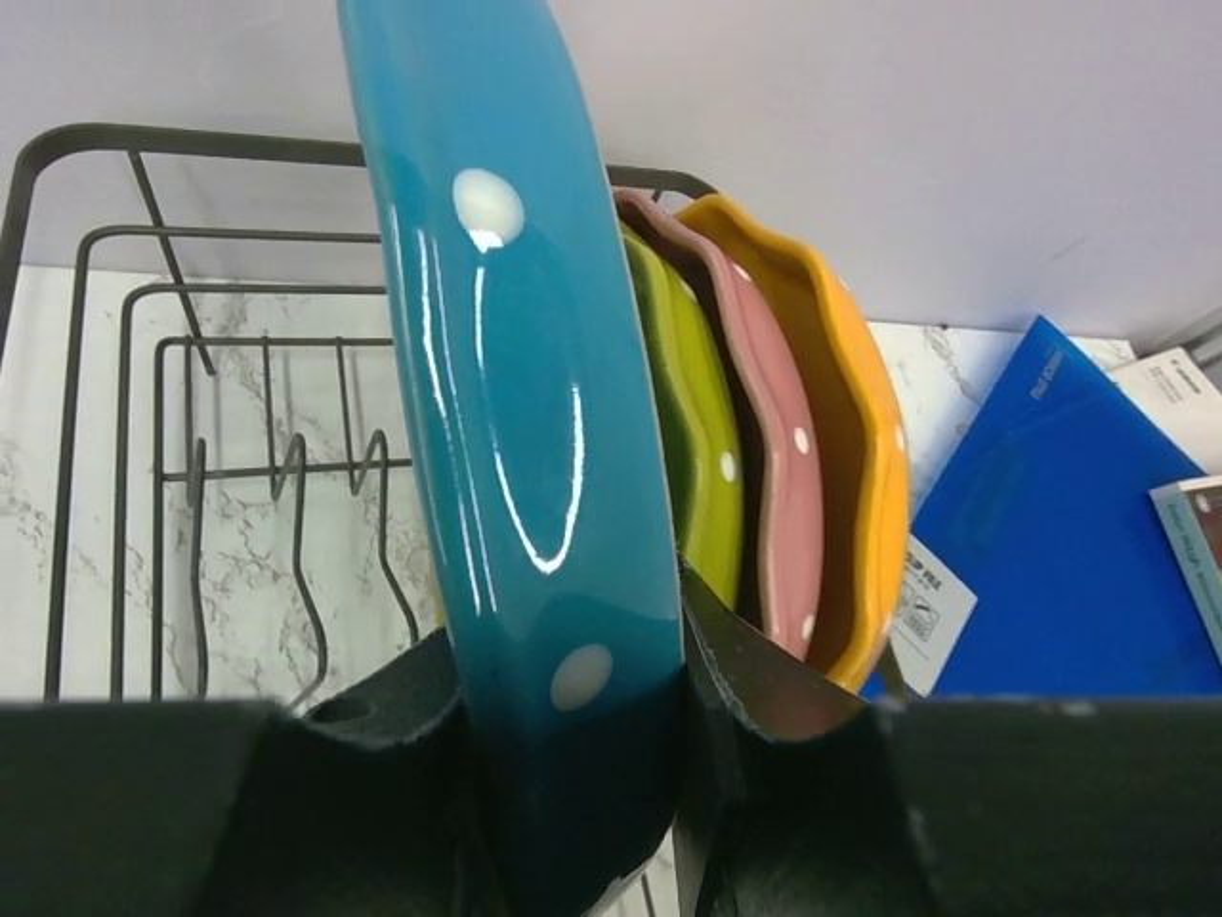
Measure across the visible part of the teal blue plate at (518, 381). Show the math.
Real size: about 2.7 cm
Edge pixels: (415, 465), (658, 424)
Apparent size = sqrt((658 - 415)^2 + (465 - 424)^2) = 246 px
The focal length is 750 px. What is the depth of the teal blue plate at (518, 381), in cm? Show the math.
Distance from the camera = focal length * real size / apparent size = 750 * 2.7 / 246 = 8.2 cm
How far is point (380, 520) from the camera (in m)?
0.326
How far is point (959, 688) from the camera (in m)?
0.377
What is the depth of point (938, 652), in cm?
37.8
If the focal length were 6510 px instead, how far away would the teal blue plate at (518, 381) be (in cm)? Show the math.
Distance from the camera = focal length * real size / apparent size = 6510 * 2.7 / 246 = 71.5 cm
